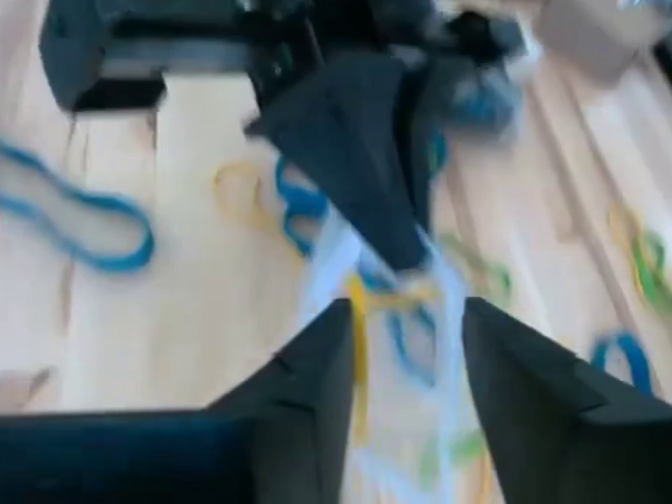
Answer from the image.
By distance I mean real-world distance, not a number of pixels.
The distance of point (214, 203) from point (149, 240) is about 2 inches.
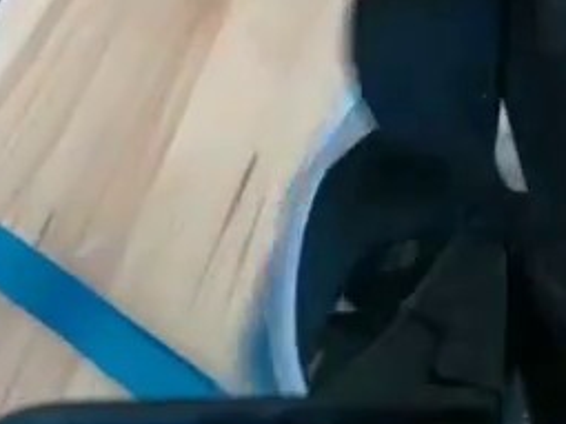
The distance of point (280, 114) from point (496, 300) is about 10 inches.
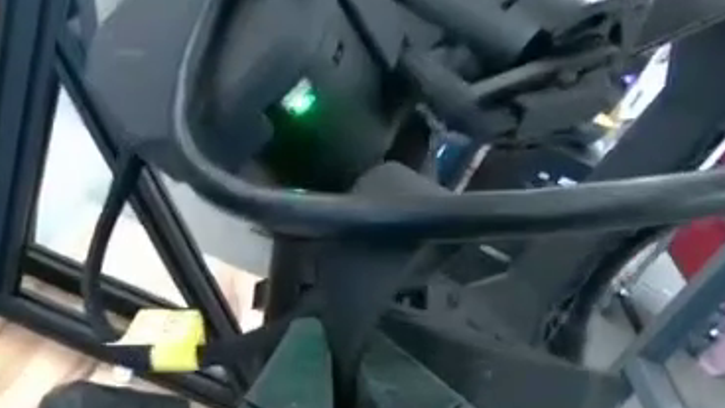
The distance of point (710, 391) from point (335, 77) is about 113 inches.
